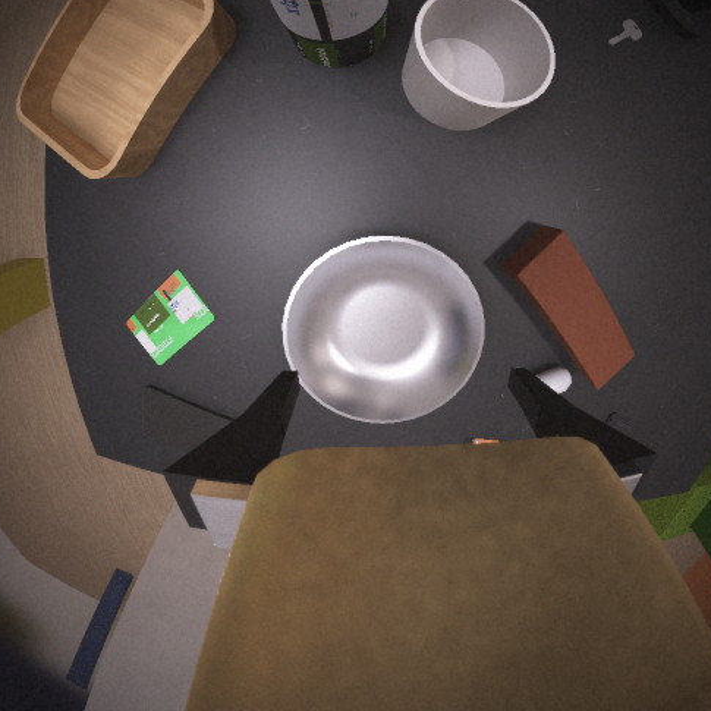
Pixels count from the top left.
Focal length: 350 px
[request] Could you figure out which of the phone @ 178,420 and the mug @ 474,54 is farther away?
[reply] The phone
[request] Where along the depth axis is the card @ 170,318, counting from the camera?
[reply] 28.2 cm
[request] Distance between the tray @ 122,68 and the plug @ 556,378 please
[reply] 46.6 cm
